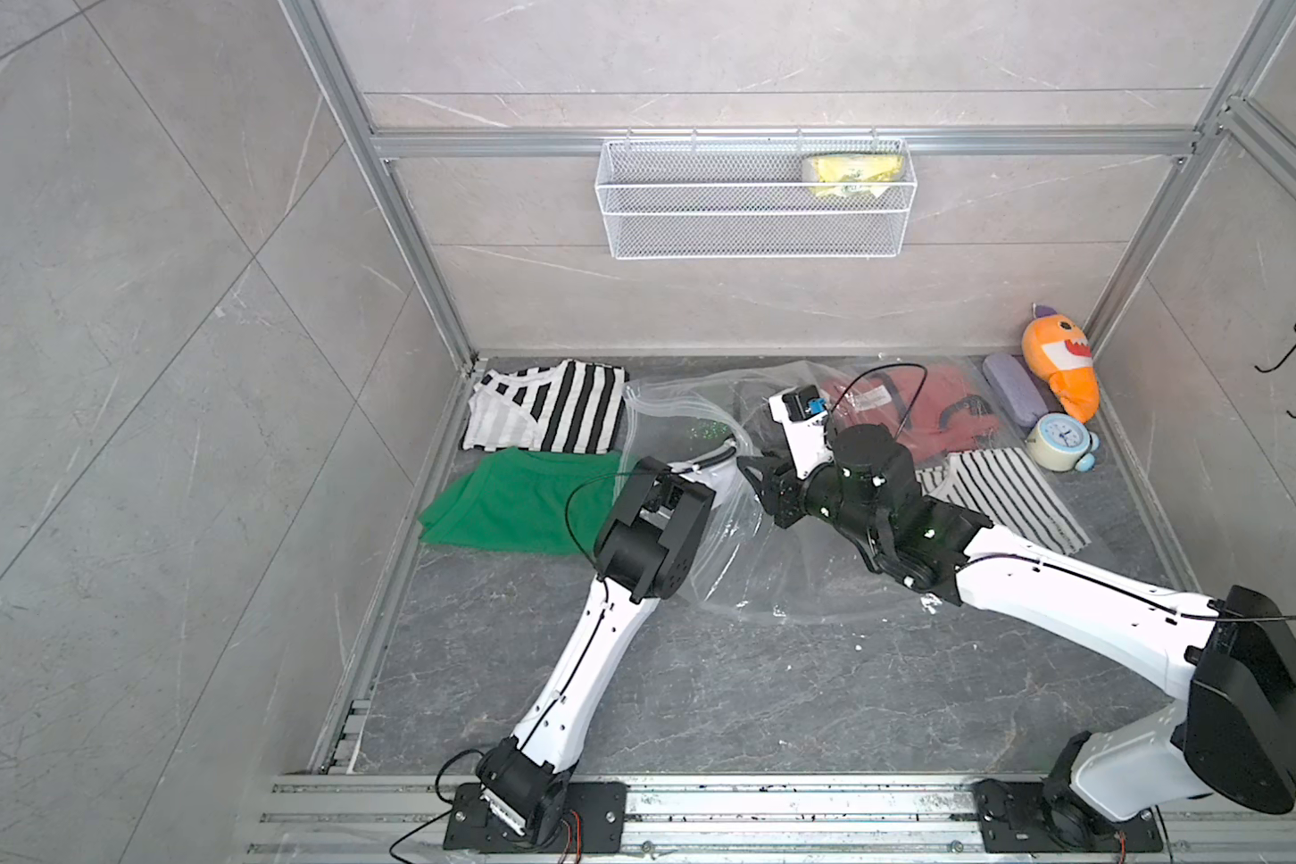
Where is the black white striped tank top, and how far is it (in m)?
(570, 404), 1.143 m
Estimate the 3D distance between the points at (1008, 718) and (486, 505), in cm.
78.8
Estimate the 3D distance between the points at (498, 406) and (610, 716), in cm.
56.5
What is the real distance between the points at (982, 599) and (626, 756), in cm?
49.8
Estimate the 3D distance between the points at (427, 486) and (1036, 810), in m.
1.002
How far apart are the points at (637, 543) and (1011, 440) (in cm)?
69.8
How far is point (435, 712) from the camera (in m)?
0.829
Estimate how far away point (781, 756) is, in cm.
79.5
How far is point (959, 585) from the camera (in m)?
0.567
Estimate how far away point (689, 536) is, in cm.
66.7
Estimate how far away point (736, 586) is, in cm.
76.7
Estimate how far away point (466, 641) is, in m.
0.885
